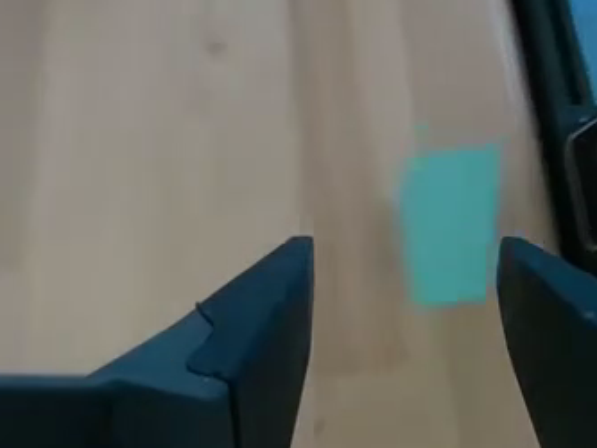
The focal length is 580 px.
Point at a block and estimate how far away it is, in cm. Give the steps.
Position in the image: (450, 223)
Edges: (449, 149), (449, 303)
Apparent span = 303 − 149 = 154 px
True span ≈ 6.7 cm
Distance = focal length × true span ÷ apparent span = 580 × 6.7 ÷ 154 = 25.2 cm
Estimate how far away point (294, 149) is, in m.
0.245
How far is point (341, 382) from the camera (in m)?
0.213
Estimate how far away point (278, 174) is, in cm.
24.0
